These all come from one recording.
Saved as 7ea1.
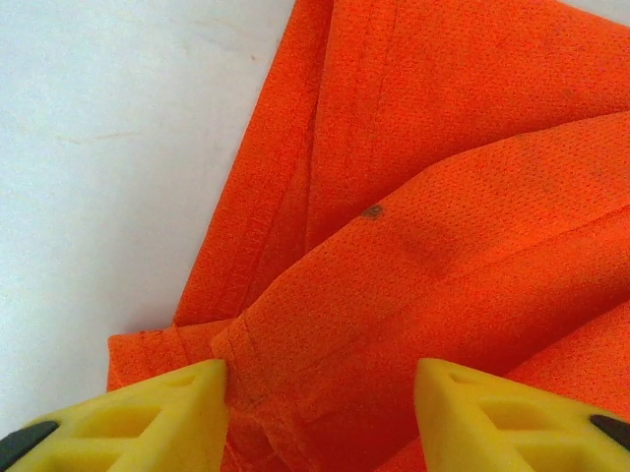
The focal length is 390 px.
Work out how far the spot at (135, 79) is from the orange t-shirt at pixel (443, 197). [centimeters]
9
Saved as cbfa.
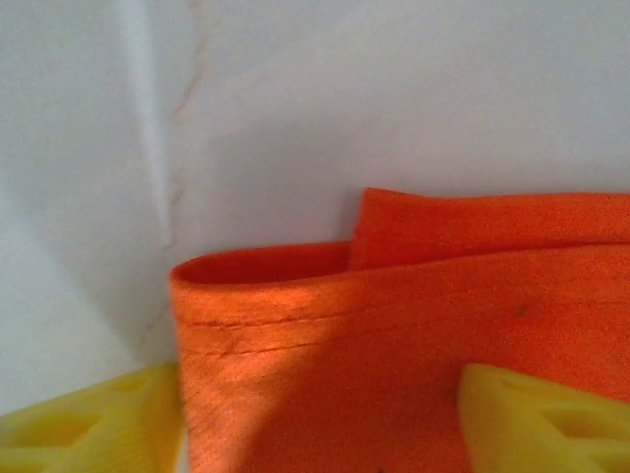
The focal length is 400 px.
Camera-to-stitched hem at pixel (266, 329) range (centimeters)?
8
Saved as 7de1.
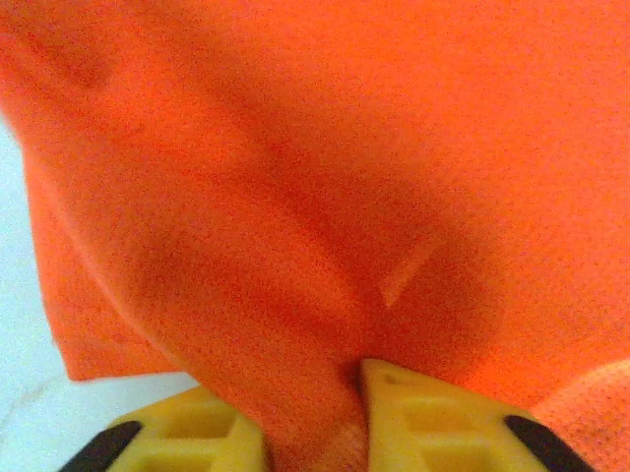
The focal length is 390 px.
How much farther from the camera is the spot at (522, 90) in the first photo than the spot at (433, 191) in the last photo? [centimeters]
2
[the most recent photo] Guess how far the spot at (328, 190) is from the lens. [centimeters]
9
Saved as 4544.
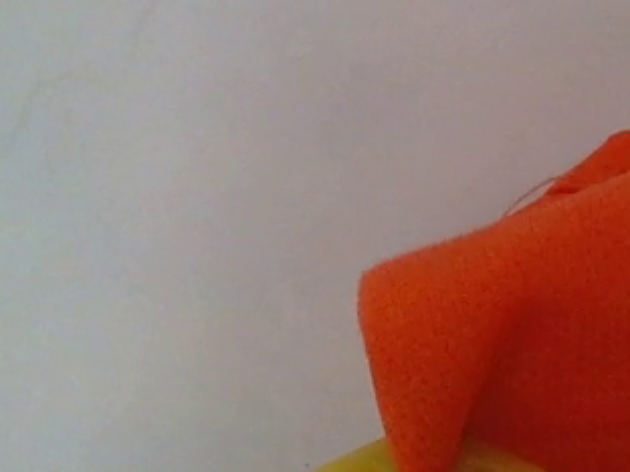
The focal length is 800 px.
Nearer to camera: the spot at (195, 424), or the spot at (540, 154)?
spot at (540, 154)
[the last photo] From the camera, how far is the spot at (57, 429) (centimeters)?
18
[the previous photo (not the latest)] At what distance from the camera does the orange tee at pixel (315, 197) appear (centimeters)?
9
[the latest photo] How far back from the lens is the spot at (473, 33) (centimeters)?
15
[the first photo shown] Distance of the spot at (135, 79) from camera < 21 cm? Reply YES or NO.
YES
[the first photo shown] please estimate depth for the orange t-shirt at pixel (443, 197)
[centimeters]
10
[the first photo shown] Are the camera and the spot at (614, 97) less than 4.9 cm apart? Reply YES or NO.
NO
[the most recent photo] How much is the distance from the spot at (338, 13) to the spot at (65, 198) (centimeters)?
8
